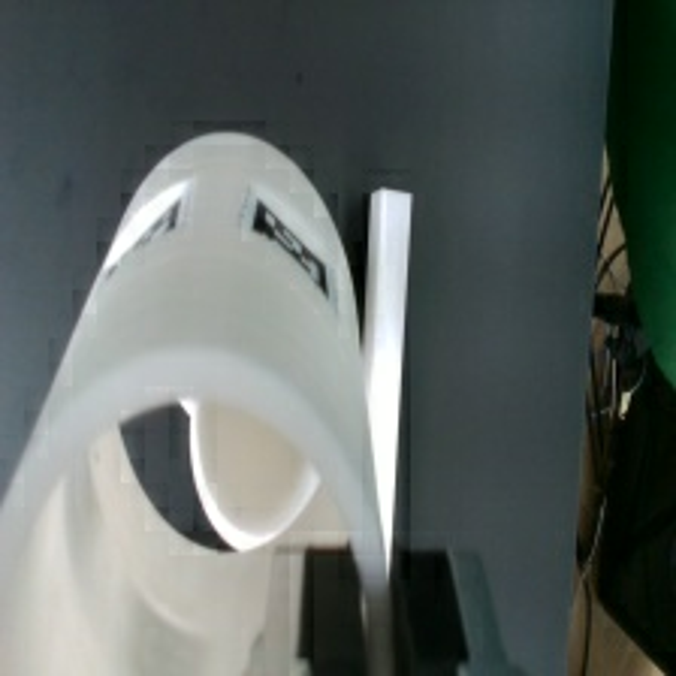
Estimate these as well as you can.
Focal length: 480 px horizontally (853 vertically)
How far away does the point at (436, 475) sit from the point where this was shot?
Options: 35.8 centimeters | 20.9 centimeters | 12.2 centimeters
35.8 centimeters
The point at (593, 457) from the point at (436, 475), distance?
Options: 104.6 centimeters | 51.9 centimeters | 25.7 centimeters
104.6 centimeters
Estimate depth: the point at (478, 209).
Options: 69.1 centimeters | 18.1 centimeters | 35.3 centimeters
35.3 centimeters
Distance from camera: which is greater, the point at (484, 342) or the point at (378, 372)?
Options: the point at (484, 342) | the point at (378, 372)
the point at (484, 342)
At what distance from the camera does the point at (34, 336) appear?
Options: 14.0 centimeters | 30.3 centimeters
30.3 centimeters
